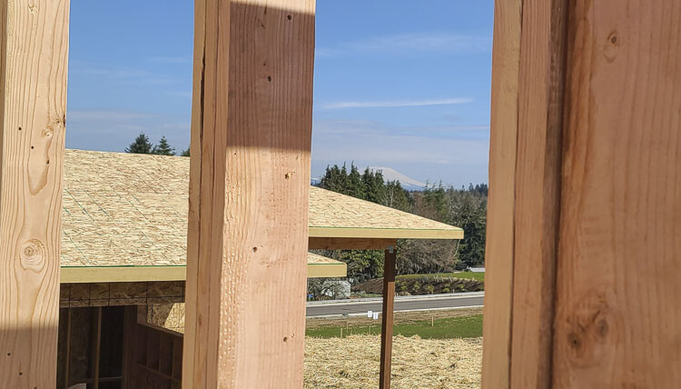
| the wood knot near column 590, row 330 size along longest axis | 5.0 centimeters |
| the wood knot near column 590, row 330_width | 3.3 centimeters |
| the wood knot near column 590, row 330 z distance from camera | 66.9 centimeters |
